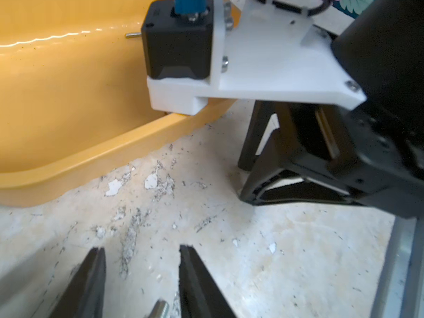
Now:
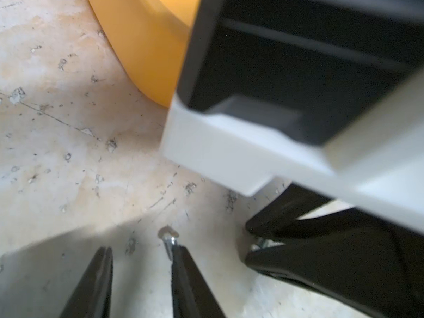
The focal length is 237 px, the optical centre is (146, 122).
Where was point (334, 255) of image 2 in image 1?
moved
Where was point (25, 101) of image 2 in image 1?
out of view
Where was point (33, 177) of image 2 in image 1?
out of view
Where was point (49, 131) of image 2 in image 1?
out of view
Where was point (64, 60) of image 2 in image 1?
out of view
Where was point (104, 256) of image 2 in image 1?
on the gripper
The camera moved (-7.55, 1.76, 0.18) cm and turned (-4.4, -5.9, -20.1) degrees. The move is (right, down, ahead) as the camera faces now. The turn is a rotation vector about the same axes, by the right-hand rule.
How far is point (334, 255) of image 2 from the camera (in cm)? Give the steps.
In image 1: it moved, so can't triangulate
Depth by eye: about 8.4 cm
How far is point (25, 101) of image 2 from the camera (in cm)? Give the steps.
In image 1: out of view, so can't triangulate
Depth by eye: about 13.2 cm
